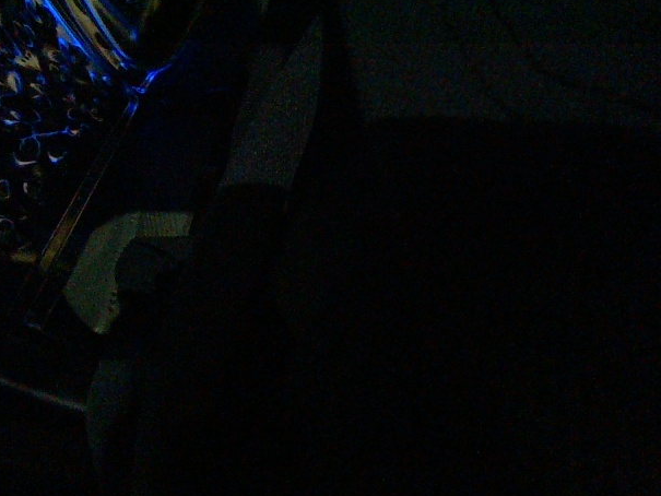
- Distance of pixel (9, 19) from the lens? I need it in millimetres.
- 301 millimetres
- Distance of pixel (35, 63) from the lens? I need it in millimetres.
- 306 millimetres
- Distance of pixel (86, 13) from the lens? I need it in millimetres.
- 343 millimetres
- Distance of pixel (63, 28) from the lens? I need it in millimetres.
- 329 millimetres
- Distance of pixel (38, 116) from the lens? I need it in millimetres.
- 298 millimetres
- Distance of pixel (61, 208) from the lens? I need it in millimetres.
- 289 millimetres
